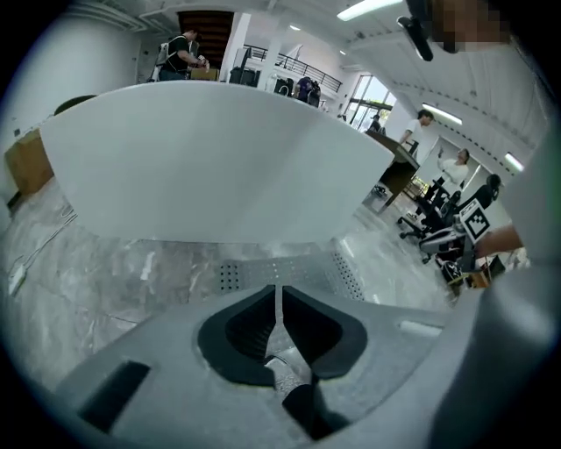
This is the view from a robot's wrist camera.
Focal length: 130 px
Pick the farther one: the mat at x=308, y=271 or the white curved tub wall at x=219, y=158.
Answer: The mat.
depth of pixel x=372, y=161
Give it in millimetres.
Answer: 415 mm.
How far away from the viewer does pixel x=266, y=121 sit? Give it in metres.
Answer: 0.267 m.
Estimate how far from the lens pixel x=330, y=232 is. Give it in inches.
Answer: 28.1 in.
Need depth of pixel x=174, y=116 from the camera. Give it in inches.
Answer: 7.8 in.
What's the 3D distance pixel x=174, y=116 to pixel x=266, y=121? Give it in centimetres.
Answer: 21.4 cm.
